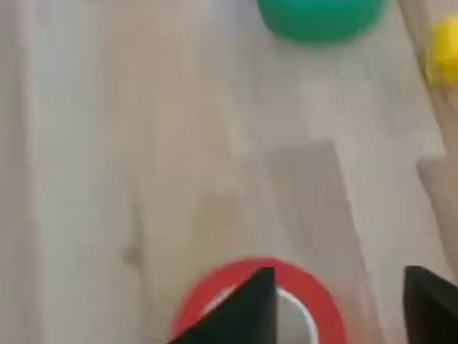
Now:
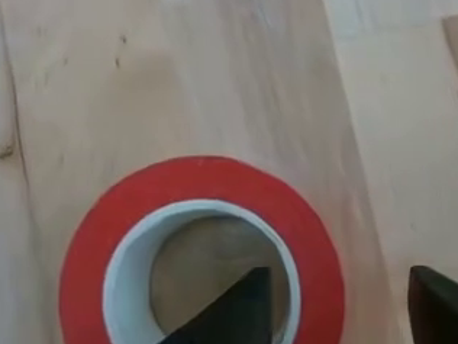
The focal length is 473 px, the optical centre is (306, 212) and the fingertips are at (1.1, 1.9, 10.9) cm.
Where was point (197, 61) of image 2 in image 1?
[255, 197]
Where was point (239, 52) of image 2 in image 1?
[282, 191]
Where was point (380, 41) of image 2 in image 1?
[375, 179]
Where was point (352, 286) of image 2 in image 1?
out of view
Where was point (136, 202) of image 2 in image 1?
[219, 289]
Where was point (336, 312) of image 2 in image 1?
out of view
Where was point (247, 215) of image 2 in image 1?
[288, 297]
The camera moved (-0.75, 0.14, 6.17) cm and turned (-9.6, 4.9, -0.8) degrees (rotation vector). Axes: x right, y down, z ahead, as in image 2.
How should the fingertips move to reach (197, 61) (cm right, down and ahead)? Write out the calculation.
Same point in image 1: (255, 197)
Lens distortion: small
With the camera's turn undone = (255, 197) rotated by (9.6, -4.9, 0.8) degrees = (213, 115)
Disparity in y = 115 − 61 = 54 px
Pixels from centre = 115 − 212 = -97 px
Depth = (focal length × move down − pixels from centre × move ahead) / disparity = (473 × 0.14 − (-97) × 6.17) / 54 = (66.22 − (-598.49)) / 54 = 664.71 / 54 = 12.3 cm
Right of the camera = (x − centre x) × depth / focal length = (197 − 306) × 12.3 / 473 = -2.8 cm
Down from the camera = (y − centre y) × depth / focal length = (61 − 212) × 12.3 / 473 = -3.9 cm
From the fingertips = (right, down, depth) − fingertips = (-2.8, -3.9, 12.3) − (1.1, 1.9, 10.9) = (-3.9, -5.8, 1.4) cm
Is that point where the fingertips would close? no
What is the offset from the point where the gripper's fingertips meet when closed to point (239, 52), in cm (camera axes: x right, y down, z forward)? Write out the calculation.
Same point in image 1: (282, 191)
Lens distortion: small
With the camera's turn undone = (282, 191) rotated by (9.6, -4.9, 0.8) degrees = (241, 109)
Disparity in y = 109 − 52 = 57 px
Pixels from centre = 109 − 212 = -103 px
Depth = (focal length × move down − pixels from centre × move ahead) / disparity = (473 × 0.14 − (-103) × 6.17) / 57 = (66.22 − (-635.51)) / 57 = 701.73 / 57 = 12.3 cm
Right of the camera = (x − centre x) × depth / focal length = (239 − 306) × 12.3 / 473 = -1.7 cm
Down from the camera = (y − centre y) × depth / focal length = (52 − 212) × 12.3 / 473 = -4.2 cm
From the fingertips = (right, down, depth) − fingertips = (-1.7, -4.2, 12.3) − (1.1, 1.9, 10.9) = (-2.8, -6.1, 1.4) cm
Is that point where the fingertips would close? no
